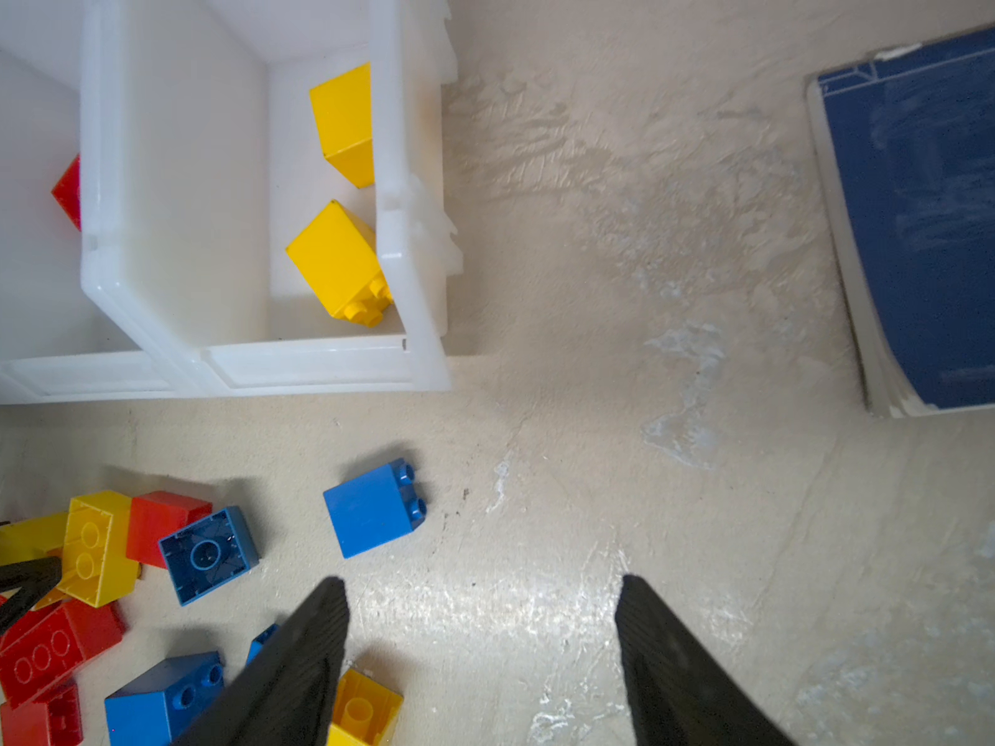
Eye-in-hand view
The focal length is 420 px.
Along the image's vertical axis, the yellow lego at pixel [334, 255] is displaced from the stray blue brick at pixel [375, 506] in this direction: up.
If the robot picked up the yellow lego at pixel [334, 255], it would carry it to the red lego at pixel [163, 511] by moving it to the left in the frame.
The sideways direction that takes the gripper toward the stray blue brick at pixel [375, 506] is left.
